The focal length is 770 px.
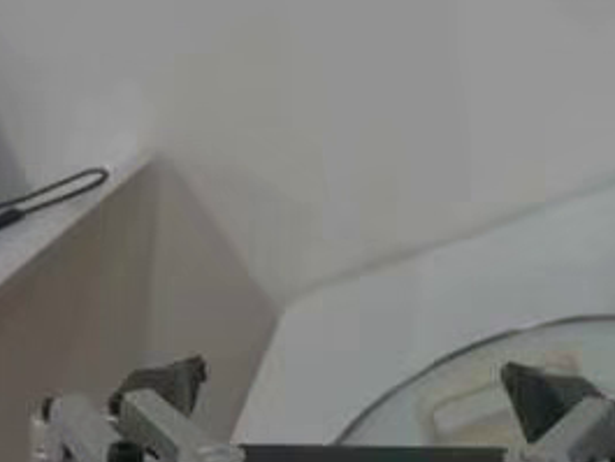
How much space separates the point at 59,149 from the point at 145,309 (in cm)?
19.4

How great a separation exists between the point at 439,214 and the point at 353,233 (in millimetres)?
87

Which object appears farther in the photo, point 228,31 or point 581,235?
point 228,31

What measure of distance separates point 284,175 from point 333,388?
242 millimetres

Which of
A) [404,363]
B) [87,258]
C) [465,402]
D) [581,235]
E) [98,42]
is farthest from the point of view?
[87,258]

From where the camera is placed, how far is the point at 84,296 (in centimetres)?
84.8

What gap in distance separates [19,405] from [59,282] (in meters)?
0.179

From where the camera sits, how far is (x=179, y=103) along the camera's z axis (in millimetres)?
747

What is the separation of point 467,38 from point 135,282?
42.9 centimetres

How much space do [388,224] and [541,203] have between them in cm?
14.7

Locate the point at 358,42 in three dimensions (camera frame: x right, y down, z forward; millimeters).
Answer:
(47, -173, 694)

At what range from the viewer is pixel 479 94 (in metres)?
0.691

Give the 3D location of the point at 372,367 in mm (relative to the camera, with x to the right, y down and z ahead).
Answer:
(50, 104, 591)

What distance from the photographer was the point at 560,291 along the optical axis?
1.872ft

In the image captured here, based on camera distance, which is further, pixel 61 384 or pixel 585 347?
pixel 61 384

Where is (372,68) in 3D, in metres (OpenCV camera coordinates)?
(0.060, -0.150, 0.699)

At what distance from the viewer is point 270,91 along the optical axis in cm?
72.6

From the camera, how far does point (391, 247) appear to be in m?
0.761

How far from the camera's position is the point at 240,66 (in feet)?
2.372

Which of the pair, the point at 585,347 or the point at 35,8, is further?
the point at 35,8

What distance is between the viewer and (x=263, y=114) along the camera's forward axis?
0.736m

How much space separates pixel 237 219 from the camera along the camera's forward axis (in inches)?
30.74

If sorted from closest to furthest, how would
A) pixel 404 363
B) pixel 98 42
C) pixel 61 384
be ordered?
pixel 404 363, pixel 98 42, pixel 61 384
